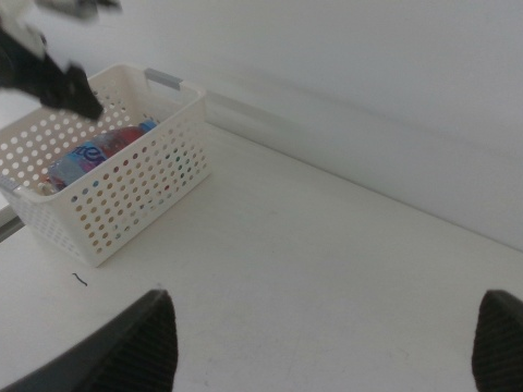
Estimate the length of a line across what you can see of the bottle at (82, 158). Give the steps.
Real size ≈ 13.3 cm
Edges: (49, 181), (132, 126)
Size in pixels = sqrt((132 - 49)^2 + (181 - 126)^2) = 100 px
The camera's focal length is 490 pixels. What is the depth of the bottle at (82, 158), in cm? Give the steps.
Depth = focal length * real size / size in pixels = 490 * 13.3 / 100 = 65.2 cm
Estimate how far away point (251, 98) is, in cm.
78.0
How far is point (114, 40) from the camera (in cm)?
92.1
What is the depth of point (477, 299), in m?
0.595
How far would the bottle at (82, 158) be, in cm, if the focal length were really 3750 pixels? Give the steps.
Depth = focal length * real size / size in pixels = 3750 * 13.3 / 100 = 498.8 cm
